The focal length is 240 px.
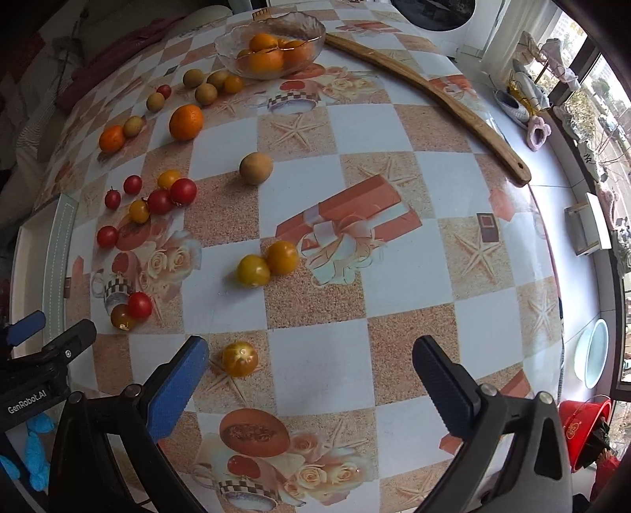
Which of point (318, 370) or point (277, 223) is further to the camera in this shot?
point (277, 223)

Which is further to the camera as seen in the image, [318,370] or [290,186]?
[290,186]

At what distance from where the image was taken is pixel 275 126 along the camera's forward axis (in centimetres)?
18.9

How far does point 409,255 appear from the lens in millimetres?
159

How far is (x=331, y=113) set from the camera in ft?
0.616

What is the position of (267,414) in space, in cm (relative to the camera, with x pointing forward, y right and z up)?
(14.4, -2.9, -10.0)

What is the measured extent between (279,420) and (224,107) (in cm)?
28.6

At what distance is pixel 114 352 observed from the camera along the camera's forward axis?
160 millimetres

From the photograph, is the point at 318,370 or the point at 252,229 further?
the point at 252,229

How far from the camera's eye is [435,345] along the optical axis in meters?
0.091

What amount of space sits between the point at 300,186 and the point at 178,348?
0.154 meters

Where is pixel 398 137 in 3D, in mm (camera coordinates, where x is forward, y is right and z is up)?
(178, 77, 114)

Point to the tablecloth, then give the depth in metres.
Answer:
(414, 252), 0.159 metres

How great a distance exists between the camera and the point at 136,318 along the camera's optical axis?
0.504ft

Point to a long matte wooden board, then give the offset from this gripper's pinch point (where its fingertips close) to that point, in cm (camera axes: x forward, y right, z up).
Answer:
[434,94], offset (4.8, 12.7, 21.7)

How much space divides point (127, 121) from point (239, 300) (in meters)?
0.262

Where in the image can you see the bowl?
[272, 28]

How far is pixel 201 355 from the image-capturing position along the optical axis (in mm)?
100

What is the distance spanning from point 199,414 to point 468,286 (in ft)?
0.730

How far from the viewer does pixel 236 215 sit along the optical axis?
174 millimetres
